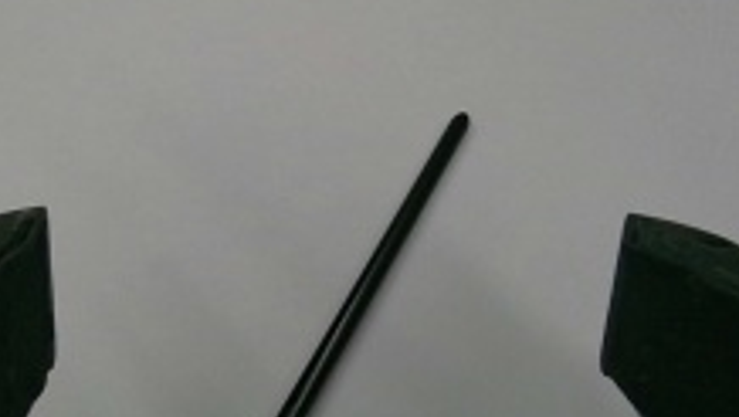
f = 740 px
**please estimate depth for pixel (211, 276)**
7.3 inches

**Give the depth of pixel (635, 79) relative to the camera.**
9.7 inches

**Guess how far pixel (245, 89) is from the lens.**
8.9 inches

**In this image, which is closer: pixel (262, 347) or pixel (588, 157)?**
pixel (262, 347)

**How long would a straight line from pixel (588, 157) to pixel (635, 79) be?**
1.6 inches

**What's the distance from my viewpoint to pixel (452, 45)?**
9.8 inches

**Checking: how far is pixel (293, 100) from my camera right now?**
8.9 inches

